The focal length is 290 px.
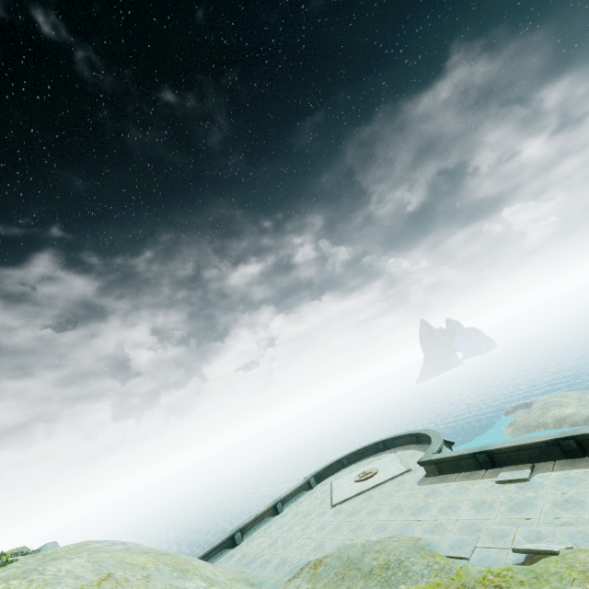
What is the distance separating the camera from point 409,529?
12.6 m

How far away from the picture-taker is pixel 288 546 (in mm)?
16344

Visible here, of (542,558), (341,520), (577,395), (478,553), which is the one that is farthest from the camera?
(577,395)

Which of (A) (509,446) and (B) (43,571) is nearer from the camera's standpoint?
(B) (43,571)

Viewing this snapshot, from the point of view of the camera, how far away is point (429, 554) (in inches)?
391

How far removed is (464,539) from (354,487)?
1138 centimetres

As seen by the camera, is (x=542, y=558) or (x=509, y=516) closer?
(x=542, y=558)

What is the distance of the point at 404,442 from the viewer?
25.2 m

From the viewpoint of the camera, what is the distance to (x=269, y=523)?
844 inches

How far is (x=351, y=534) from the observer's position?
14.5 metres

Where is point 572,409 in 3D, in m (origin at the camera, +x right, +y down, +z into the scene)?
(40.00, 16.46, 42.31)

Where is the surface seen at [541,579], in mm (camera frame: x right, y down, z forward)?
(5906, 6808, 7039)

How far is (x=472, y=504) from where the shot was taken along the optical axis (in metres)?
12.3

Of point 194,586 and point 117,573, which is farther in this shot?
point 194,586

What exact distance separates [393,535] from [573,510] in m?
6.71

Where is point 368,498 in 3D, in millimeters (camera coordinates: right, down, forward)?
(4469, 12297, 17766)

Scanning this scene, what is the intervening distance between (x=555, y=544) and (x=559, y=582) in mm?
2171

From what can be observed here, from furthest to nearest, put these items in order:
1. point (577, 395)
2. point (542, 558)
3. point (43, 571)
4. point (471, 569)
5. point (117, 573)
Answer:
point (577, 395) > point (117, 573) > point (43, 571) > point (471, 569) > point (542, 558)

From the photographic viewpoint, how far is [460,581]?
8070mm

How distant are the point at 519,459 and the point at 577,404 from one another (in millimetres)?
43570

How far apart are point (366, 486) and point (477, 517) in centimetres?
941

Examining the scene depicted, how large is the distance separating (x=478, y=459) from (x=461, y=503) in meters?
3.19

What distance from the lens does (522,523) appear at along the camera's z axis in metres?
10.0
